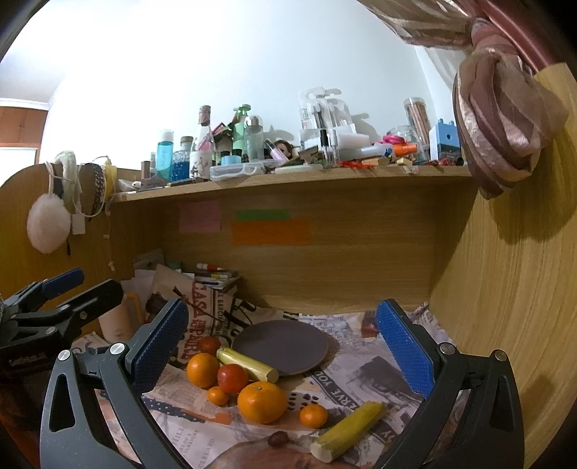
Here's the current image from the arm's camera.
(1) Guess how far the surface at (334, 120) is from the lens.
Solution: 17.1 inches
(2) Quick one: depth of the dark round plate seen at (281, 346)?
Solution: 16.8 inches
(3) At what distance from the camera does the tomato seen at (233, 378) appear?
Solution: 10.5 inches
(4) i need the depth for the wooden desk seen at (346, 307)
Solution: 20.7 inches
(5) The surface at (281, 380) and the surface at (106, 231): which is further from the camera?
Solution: the surface at (106, 231)
